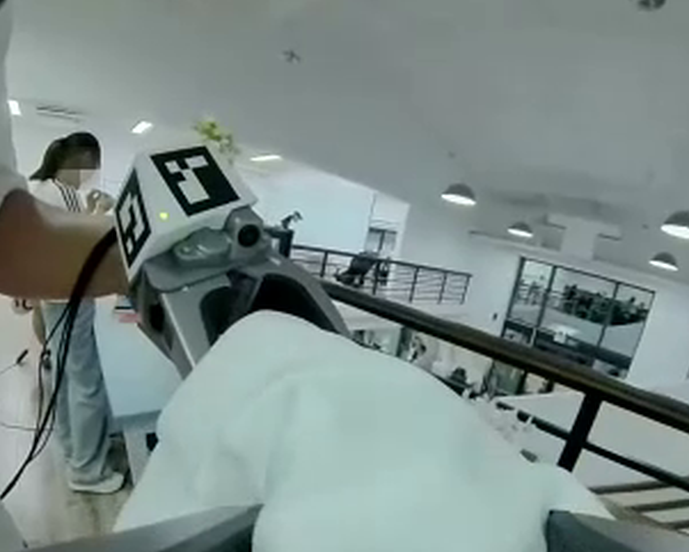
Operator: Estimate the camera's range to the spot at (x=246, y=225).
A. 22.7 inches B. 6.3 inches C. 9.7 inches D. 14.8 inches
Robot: C
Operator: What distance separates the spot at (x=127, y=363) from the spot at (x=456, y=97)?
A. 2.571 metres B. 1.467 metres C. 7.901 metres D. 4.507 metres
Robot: D
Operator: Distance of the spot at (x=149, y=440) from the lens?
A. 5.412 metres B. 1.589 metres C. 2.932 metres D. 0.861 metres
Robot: D
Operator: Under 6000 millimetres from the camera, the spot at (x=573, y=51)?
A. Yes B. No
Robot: A
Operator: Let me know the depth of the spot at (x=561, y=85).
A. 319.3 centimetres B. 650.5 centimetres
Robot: A
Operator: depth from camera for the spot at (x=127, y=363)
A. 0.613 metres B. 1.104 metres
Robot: B
